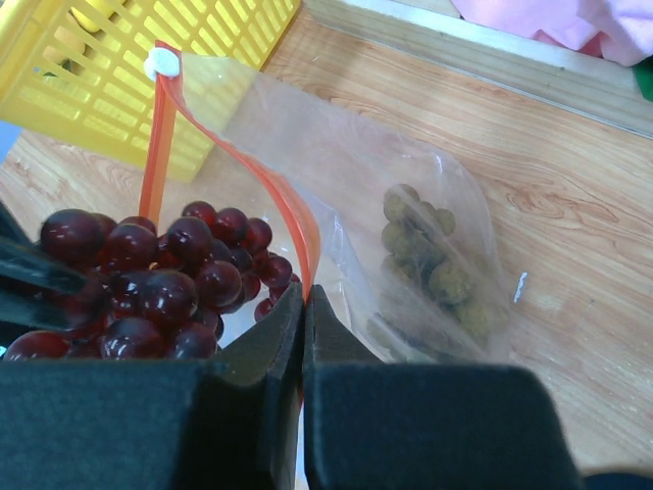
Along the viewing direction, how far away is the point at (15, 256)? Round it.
10 centimeters

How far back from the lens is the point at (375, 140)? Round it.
40 centimeters

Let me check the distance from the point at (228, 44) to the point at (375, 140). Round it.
18 centimeters

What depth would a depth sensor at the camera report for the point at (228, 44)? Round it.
40 centimeters

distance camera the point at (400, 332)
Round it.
33 centimeters

